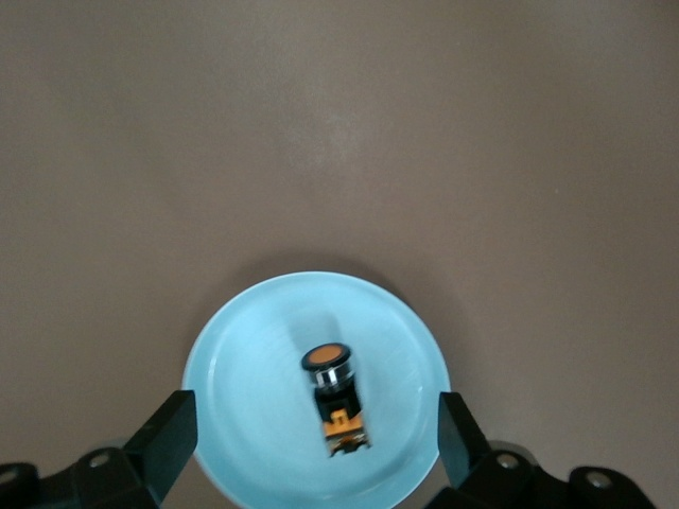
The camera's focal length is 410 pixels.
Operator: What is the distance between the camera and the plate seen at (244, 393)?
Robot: About 299 millimetres.
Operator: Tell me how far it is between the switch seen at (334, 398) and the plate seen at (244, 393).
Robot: About 76 millimetres.
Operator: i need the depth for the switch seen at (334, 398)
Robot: About 264 millimetres.
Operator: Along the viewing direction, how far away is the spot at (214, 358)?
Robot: About 292 millimetres.
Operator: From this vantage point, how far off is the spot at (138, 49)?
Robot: About 285 millimetres.
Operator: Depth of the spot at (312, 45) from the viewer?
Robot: About 284 millimetres.
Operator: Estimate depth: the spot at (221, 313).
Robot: About 279 millimetres.
